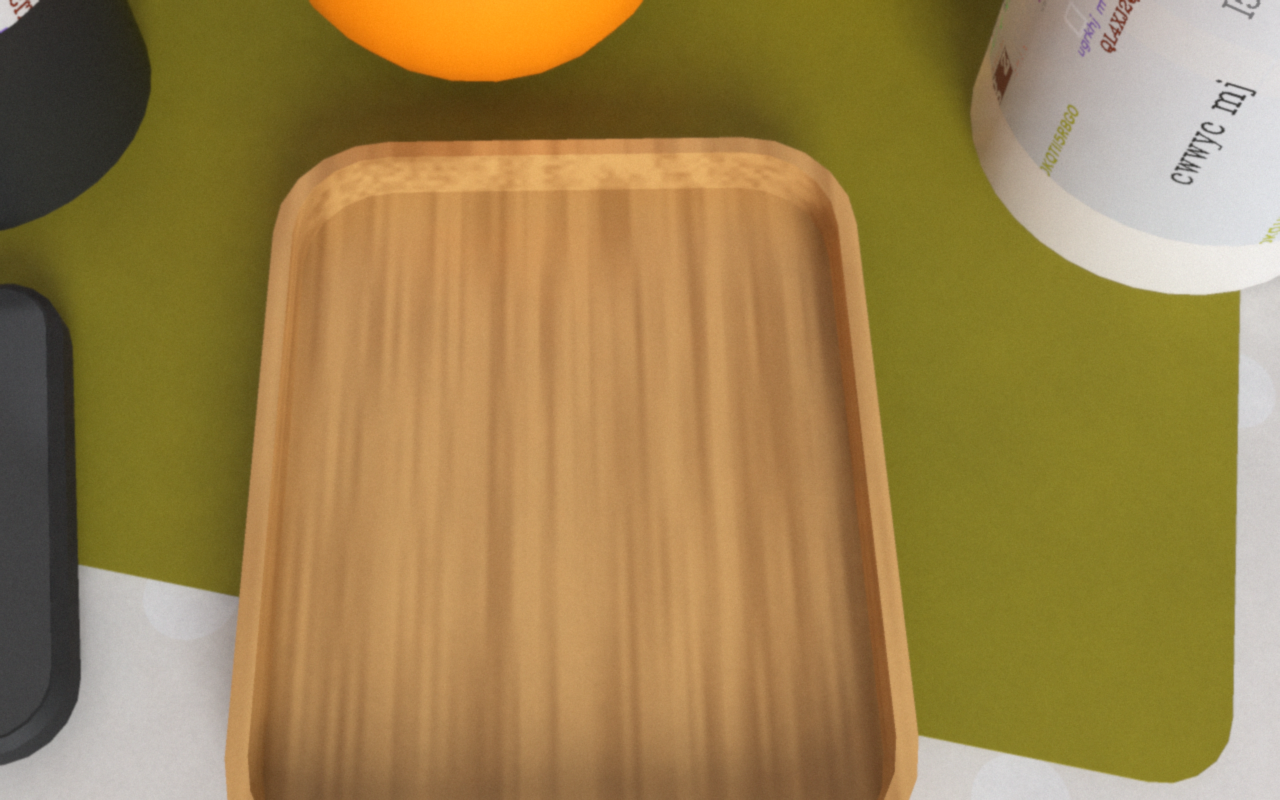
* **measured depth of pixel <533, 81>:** 262mm
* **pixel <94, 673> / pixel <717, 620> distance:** 91mm
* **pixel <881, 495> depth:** 213mm
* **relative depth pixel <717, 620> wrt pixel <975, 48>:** -53mm
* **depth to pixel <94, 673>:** 212mm
